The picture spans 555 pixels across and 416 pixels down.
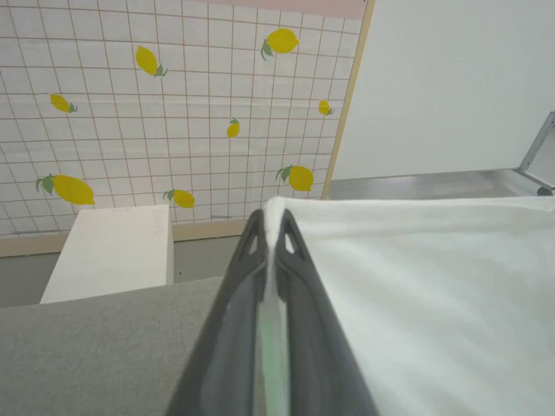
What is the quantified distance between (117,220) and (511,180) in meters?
1.816

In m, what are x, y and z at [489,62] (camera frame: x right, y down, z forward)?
(0.759, -0.520, 1.021)

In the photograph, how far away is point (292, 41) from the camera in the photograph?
61.9cm

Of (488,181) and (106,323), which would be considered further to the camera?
(488,181)

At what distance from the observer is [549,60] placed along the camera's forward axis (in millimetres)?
1097

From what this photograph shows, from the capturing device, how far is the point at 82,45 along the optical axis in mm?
504

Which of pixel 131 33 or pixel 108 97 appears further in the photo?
pixel 108 97

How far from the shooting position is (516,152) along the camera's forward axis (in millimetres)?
1368

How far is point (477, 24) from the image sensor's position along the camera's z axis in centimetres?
92.0

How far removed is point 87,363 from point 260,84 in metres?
0.609

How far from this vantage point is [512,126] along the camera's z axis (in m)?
1.250

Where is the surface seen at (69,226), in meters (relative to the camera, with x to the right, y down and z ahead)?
(-0.559, 0.049, 0.726)

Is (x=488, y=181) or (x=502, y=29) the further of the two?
(x=488, y=181)

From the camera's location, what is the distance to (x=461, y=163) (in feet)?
4.259

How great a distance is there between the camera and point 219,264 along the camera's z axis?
2.679 ft

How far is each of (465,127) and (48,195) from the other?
1449mm

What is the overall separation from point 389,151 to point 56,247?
116.5 cm
